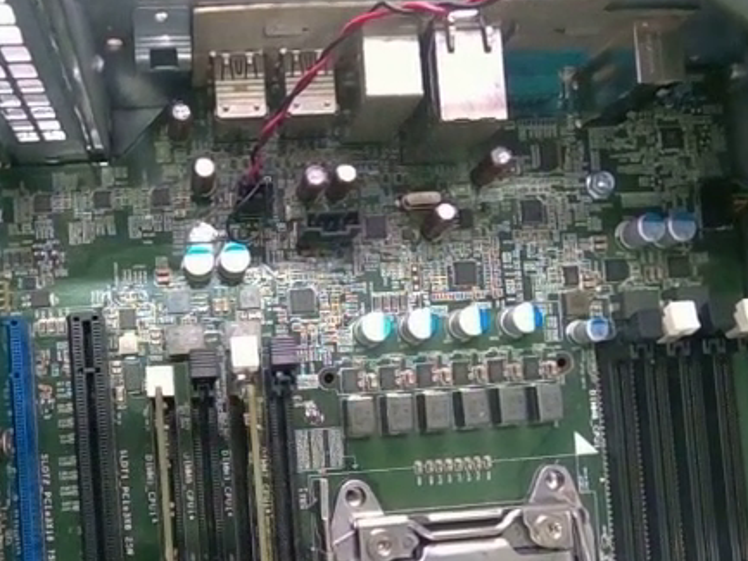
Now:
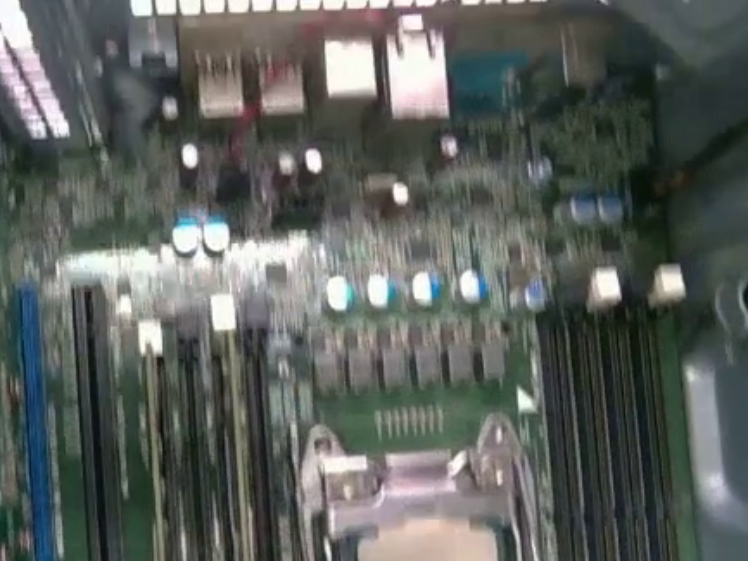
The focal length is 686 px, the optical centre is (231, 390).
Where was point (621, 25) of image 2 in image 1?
[704, 12]
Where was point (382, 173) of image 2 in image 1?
[422, 186]
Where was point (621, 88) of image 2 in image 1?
[691, 89]
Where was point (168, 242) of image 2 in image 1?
[179, 265]
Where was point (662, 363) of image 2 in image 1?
[738, 400]
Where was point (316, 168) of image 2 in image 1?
[349, 179]
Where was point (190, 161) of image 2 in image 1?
[204, 172]
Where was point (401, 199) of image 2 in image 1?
[446, 215]
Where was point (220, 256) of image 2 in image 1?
[238, 281]
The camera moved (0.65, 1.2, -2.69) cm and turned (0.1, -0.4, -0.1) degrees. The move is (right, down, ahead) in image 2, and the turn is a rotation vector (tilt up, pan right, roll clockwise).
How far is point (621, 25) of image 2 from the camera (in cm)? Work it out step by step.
Same point in image 1: (704, 12)
Lens distortion: too large to triangulate
Estimated depth ~ 19.4 cm
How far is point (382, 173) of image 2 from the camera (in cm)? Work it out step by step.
Same point in image 1: (422, 186)
Lens distortion: small
With the camera's turn undone = (422, 186) rotated by (-0.1, 0.4, 0.1) degrees = (427, 187)
Parallax in x = 427 - 382 = 45 px
Pixels from centre = 427 - 231 = 196 px
Depth = (focal length * move right - pixels from centre * move ahead) / parallax = (686 * 0.65 - 196 * (-2.69)) / 45 = (445.9 - (-527.24)) / 45 = 973.14 / 45 = 21.6 cm
